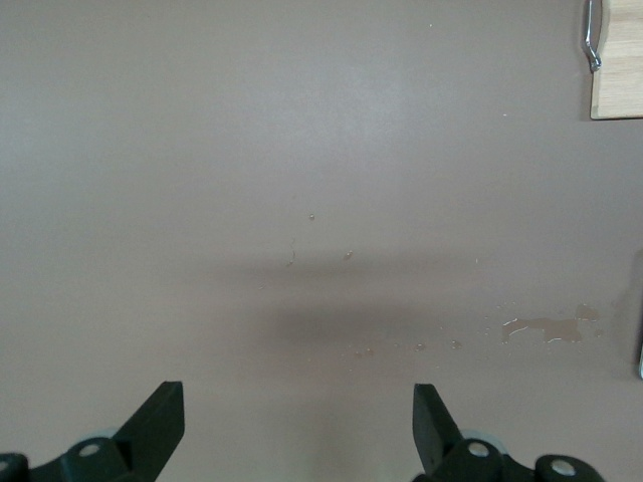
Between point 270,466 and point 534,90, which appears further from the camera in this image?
point 270,466

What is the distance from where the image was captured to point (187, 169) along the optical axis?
552mm

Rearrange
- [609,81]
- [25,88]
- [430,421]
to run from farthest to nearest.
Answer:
[25,88] > [609,81] > [430,421]

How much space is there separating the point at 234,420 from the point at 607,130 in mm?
689

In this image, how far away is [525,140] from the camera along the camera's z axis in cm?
52.5

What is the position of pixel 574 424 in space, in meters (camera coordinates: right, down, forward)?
(0.385, 0.276, 0.595)

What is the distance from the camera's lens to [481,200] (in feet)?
1.780

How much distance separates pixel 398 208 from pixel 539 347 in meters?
0.299

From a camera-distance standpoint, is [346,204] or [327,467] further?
[327,467]

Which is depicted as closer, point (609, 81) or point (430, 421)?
point (430, 421)

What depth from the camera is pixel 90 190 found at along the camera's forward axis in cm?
56.4

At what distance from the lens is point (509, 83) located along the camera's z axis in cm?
51.3

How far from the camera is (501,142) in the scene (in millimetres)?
527

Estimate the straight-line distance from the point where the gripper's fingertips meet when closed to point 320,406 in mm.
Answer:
484

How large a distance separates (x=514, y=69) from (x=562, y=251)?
259 millimetres

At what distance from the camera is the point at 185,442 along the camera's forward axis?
63.2 centimetres

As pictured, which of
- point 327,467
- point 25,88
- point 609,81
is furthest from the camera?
point 327,467

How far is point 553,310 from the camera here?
56.6 centimetres

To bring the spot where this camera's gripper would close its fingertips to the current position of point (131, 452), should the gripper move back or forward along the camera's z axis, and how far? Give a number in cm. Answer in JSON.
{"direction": "back", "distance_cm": 5.0}

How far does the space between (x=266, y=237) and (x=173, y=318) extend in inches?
7.69

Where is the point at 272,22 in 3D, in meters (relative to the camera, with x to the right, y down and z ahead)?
(-0.069, -0.295, 0.513)

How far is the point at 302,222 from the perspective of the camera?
55.9 cm

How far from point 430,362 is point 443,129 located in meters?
0.340

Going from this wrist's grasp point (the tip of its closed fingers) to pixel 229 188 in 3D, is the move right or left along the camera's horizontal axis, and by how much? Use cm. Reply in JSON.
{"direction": "left", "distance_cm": 12.5}

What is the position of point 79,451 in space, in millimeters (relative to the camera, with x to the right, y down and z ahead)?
(-65, 54, 102)

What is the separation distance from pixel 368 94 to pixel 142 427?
1.624ft

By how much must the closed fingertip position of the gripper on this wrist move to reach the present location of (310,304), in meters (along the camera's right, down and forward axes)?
(-0.010, 0.026, 0.416)
